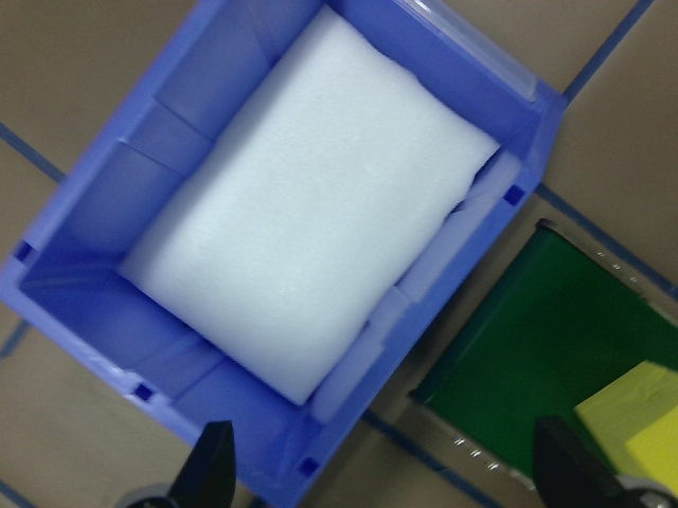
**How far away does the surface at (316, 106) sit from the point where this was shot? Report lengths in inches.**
15.4 in.

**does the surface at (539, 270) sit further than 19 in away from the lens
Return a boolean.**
False

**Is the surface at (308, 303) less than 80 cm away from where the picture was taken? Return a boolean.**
True

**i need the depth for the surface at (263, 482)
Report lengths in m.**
0.315 m.

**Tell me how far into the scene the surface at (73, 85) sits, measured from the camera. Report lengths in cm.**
44.9 cm.

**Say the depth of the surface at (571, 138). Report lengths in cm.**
42.1 cm.

